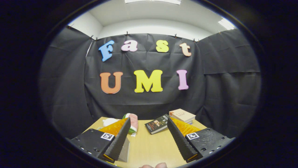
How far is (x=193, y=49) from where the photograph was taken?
3.286 feet

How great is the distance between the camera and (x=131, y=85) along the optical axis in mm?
903

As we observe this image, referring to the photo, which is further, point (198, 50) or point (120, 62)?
point (198, 50)

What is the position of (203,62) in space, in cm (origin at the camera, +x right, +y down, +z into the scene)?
(87.8, -44.0, 97.9)

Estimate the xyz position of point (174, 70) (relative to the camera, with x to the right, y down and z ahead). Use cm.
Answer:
(30.3, -22.0, 95.1)

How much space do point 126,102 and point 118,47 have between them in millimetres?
888

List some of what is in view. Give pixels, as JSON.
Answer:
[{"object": "table", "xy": [149, 144]}]

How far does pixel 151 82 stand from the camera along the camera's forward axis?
917 mm

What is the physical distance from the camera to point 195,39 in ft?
3.385

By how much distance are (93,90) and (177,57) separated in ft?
4.349

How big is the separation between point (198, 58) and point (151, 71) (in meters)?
0.860

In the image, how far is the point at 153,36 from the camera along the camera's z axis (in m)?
0.943

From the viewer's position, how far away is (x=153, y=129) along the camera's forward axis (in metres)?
0.532

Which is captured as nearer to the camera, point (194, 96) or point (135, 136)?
point (135, 136)

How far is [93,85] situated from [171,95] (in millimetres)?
1090

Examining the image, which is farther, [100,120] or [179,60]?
[179,60]

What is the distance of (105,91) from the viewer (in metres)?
0.862

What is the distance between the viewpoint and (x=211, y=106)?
2.600 ft
